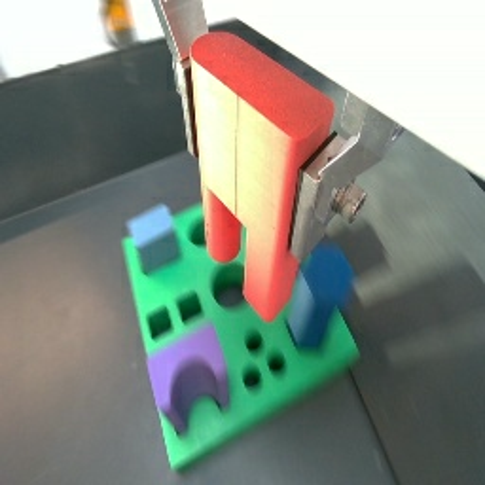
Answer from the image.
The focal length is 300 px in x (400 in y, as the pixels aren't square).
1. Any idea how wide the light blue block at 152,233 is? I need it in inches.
1.8 in
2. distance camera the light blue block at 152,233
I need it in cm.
35.4 cm
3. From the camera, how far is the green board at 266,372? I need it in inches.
13.2 in
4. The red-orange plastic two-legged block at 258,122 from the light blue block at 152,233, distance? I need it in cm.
27.2 cm
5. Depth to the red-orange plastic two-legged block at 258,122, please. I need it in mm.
105 mm
